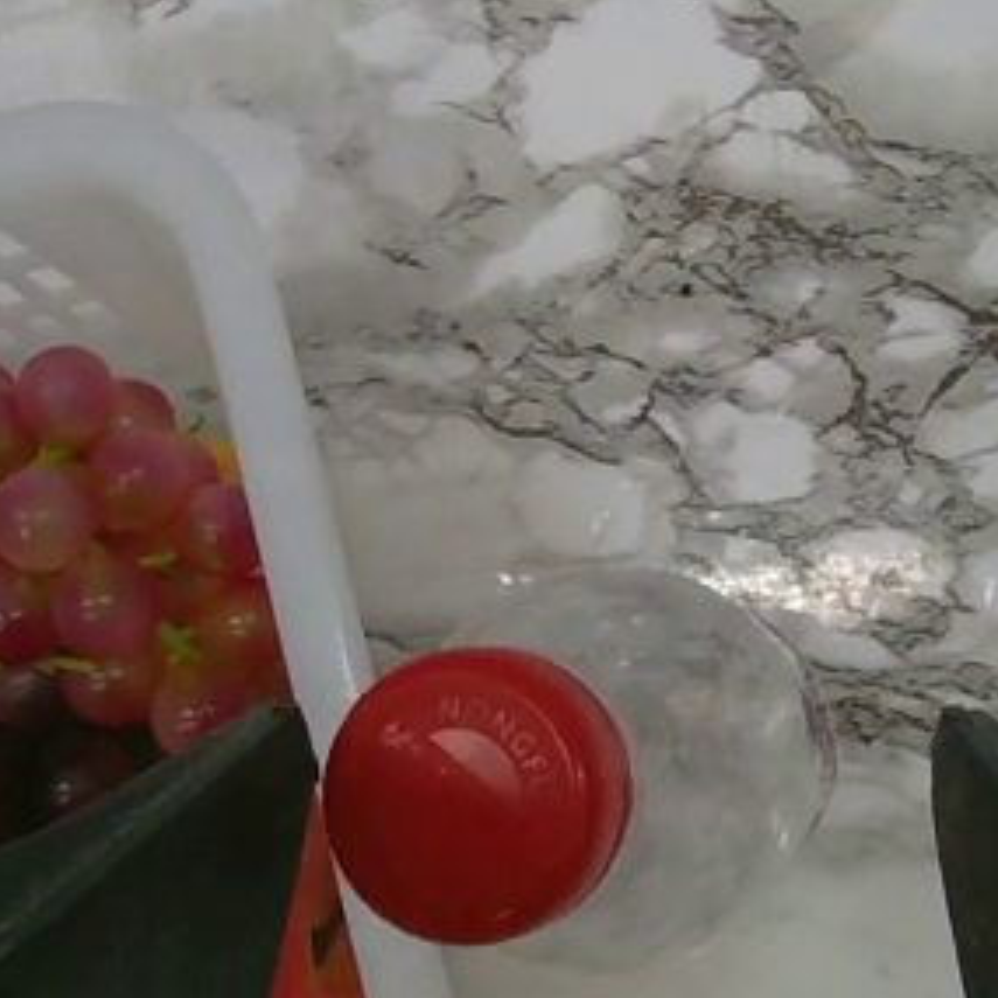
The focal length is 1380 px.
What's the grasp width for the cap seen at (481, 772)? Report lengths in cm.
Answer: About 3.2 centimetres.
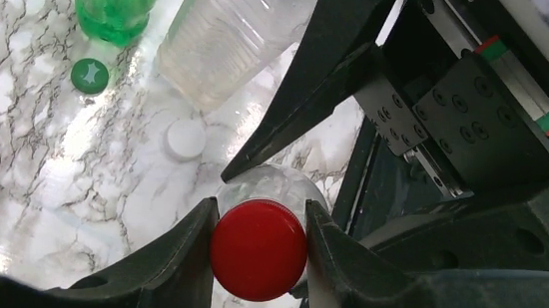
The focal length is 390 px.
What's the grasp width for the small white cap seen at (186, 139)? Report lengths in cm.
Answer: About 3.9 centimetres.
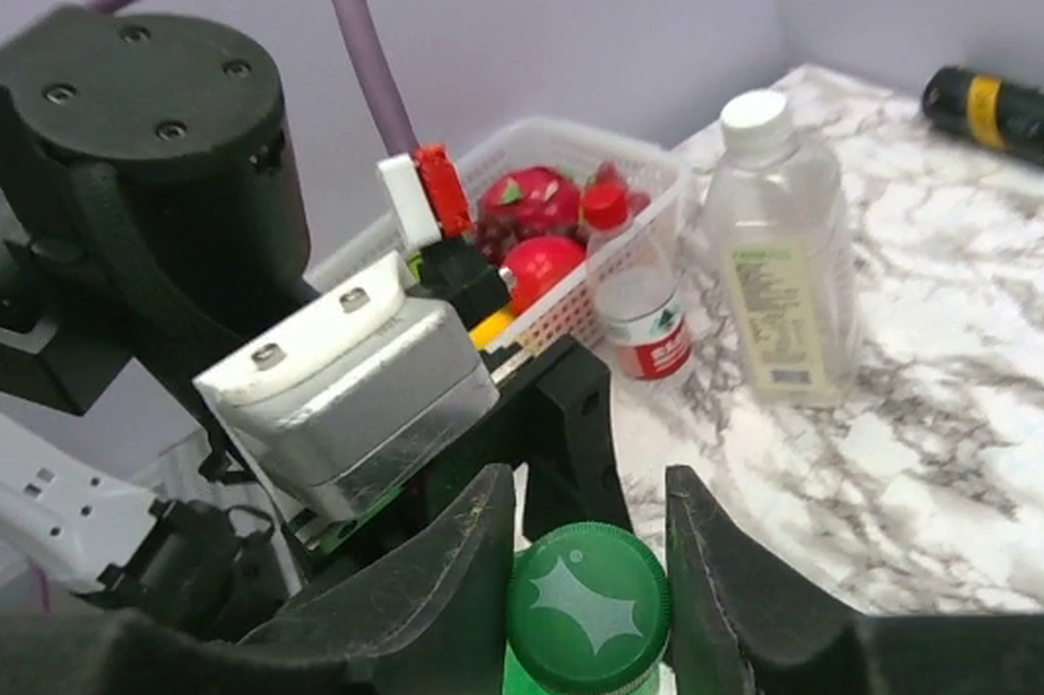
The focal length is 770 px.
What's the grasp width for the white cap seen at (756, 118)? Report lengths in cm.
Answer: About 3.9 centimetres.
